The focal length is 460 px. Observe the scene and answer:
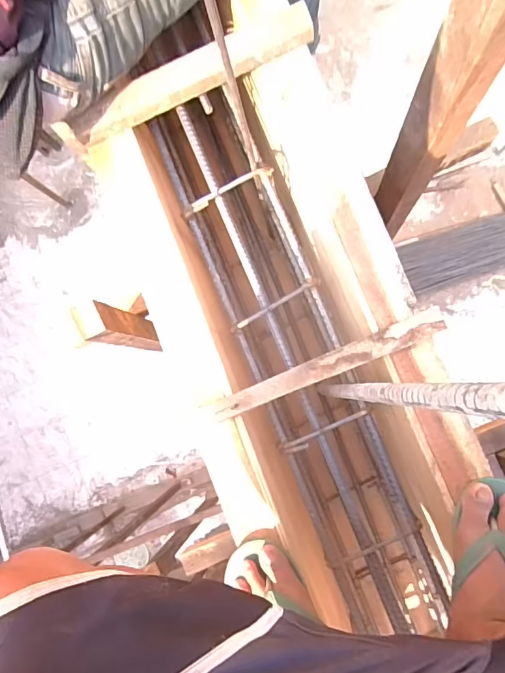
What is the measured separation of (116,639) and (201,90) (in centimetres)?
63.3

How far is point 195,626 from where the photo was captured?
33.4 centimetres

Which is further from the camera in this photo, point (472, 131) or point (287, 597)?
point (472, 131)

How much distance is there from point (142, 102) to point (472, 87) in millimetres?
408

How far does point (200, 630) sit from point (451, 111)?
628 millimetres

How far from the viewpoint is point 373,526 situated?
94.2 cm

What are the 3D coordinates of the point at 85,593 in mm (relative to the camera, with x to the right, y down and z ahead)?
(-116, 180, 318)

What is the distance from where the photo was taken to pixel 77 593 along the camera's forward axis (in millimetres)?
316

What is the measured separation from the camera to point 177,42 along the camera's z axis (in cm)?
70.6

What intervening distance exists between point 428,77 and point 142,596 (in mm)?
651

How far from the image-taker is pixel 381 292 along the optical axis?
602 mm

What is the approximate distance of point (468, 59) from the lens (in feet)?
1.646

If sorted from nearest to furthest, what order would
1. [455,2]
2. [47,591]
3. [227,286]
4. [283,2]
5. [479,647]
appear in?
[47,591]
[479,647]
[455,2]
[283,2]
[227,286]

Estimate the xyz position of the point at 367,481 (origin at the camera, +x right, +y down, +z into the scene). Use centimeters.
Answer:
(24.1, 30.3, 95.9)

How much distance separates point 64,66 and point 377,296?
0.451m

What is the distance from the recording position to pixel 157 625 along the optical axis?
1.054ft

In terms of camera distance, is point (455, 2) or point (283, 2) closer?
point (455, 2)

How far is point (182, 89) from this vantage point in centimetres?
62.9

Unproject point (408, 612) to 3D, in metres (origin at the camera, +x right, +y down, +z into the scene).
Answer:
(0.311, 0.550, 0.911)

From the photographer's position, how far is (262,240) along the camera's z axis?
100.8 cm

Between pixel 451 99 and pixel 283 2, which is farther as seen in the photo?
pixel 283 2

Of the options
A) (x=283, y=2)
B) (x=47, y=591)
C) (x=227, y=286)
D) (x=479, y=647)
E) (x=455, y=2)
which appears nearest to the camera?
(x=47, y=591)

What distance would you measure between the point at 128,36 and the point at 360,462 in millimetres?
830
